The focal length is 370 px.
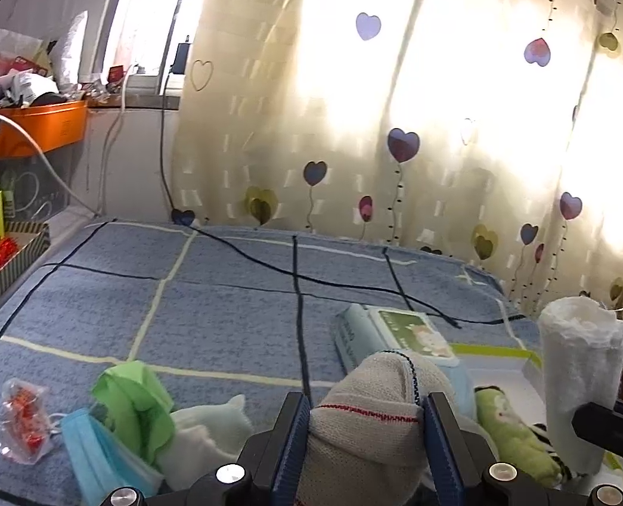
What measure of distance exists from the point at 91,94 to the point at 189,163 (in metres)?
0.256

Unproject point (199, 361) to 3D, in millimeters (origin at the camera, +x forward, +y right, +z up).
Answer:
(326, -108, -99)

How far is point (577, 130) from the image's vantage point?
63.6 centimetres

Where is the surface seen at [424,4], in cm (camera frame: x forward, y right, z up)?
(55.3, 18.6, 48.0)

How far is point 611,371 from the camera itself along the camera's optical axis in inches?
4.63

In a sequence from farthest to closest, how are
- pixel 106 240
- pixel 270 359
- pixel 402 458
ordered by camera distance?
1. pixel 106 240
2. pixel 270 359
3. pixel 402 458

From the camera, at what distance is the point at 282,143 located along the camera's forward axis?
1.970 ft

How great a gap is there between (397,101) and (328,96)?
5.56 inches

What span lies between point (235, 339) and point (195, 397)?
0.093 m

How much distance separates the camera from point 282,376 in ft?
1.083

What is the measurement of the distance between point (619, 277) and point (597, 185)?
284 millimetres

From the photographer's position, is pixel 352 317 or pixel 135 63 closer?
pixel 352 317

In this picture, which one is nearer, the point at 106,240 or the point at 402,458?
the point at 402,458

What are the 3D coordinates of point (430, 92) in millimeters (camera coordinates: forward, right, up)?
(612, 207, 306)

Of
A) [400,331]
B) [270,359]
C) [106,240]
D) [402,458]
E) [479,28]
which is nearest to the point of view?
[402,458]

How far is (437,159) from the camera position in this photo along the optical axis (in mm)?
634

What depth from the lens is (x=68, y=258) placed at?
1.427ft

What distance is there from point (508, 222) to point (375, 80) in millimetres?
387

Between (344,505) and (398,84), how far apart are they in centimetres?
67.3

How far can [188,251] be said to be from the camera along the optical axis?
530 mm

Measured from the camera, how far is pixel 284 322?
1.347 feet

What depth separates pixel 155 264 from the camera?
47.3cm

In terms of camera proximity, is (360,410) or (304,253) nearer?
(360,410)
